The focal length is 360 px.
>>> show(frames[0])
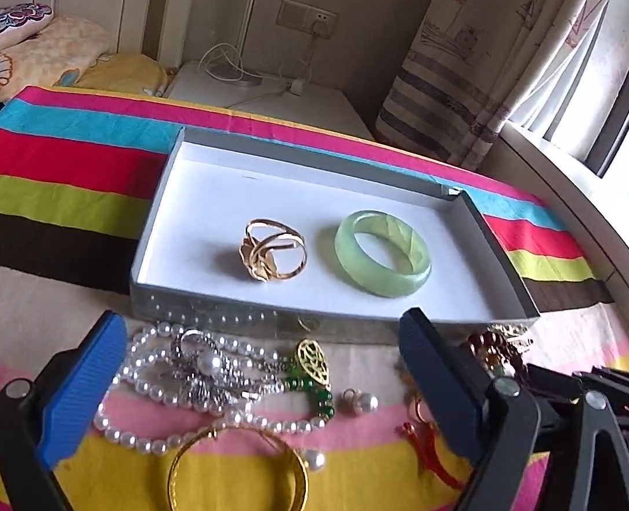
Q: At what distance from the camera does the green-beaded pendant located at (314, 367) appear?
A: Approximately 18.5 centimetres
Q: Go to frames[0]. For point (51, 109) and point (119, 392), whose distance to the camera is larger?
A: Point (51, 109)
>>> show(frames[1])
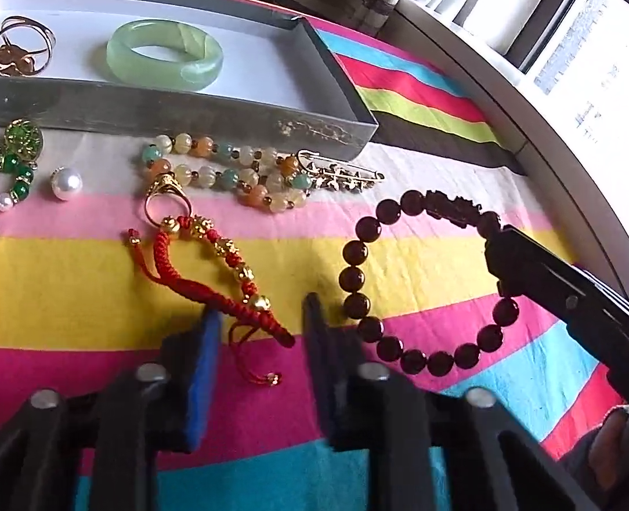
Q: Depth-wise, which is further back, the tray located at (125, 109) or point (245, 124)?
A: Point (245, 124)
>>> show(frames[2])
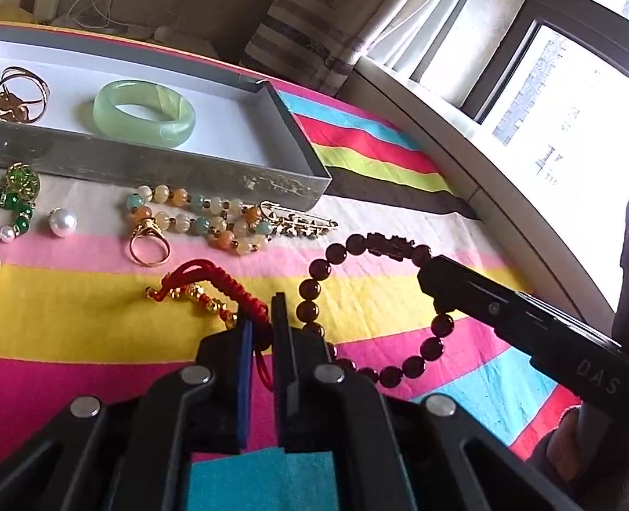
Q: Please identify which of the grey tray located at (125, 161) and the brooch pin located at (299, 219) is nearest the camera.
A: The grey tray
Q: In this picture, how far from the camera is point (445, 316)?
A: Approximately 16.3 centimetres
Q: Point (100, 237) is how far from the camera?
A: Approximately 15.2 centimetres
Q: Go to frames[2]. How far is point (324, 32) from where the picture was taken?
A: Approximately 76.0 centimetres
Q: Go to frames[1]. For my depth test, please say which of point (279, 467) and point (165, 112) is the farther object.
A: Point (165, 112)
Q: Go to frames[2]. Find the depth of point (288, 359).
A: Approximately 8.8 centimetres
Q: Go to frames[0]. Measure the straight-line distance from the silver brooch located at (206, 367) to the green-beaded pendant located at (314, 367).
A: Approximately 5.9 centimetres
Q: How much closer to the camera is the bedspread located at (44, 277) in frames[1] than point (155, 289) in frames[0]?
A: 5.2 centimetres
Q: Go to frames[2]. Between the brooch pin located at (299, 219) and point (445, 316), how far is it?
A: Approximately 11.8 centimetres
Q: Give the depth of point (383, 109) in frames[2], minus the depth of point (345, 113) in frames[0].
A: -29.3 centimetres
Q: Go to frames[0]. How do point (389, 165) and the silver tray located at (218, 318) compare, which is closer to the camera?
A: The silver tray located at (218, 318)
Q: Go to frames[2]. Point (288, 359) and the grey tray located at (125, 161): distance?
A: Approximately 14.6 centimetres
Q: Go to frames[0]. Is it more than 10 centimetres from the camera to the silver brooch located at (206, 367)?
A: Yep
